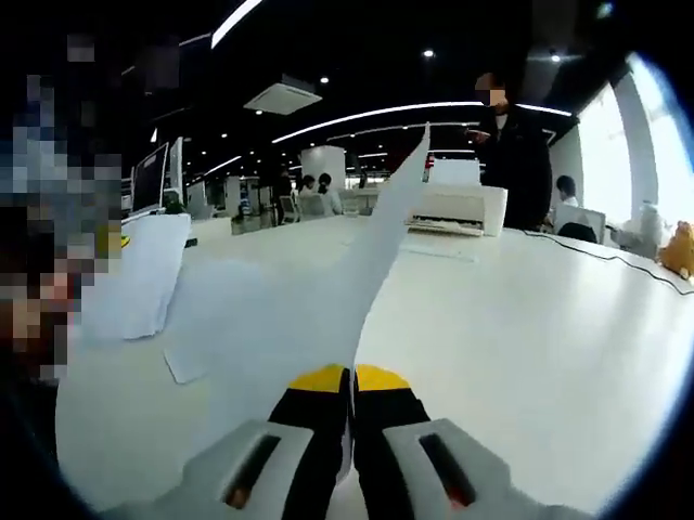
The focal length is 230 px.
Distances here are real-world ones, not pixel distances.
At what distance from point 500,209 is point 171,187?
3888 millimetres

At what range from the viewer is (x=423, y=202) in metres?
0.691

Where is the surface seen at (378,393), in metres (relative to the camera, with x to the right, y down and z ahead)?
(0.012, 0.052, 0.080)

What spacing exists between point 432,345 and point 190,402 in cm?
17.8

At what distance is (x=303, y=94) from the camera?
2.653 metres

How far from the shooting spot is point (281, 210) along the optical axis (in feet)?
12.667

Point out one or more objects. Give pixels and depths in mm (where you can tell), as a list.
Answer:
- printer (455, 206): 640 mm
- standing person (515, 152)
- paper (358, 271)
- table (521, 326): 162 mm

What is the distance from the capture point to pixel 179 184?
8.309 feet

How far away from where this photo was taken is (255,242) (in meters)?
0.611

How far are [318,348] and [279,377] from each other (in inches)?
1.61

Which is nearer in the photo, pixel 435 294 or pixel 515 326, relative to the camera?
pixel 515 326

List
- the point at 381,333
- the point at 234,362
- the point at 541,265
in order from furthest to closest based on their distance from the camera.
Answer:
the point at 541,265, the point at 381,333, the point at 234,362

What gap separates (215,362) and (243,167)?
558.5 cm

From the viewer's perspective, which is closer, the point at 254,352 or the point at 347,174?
the point at 254,352

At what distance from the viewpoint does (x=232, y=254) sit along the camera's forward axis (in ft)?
1.591

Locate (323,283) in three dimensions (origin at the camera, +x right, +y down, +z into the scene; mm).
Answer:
(-31, 26, 297)

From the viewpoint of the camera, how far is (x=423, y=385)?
121mm

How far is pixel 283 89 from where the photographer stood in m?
2.398
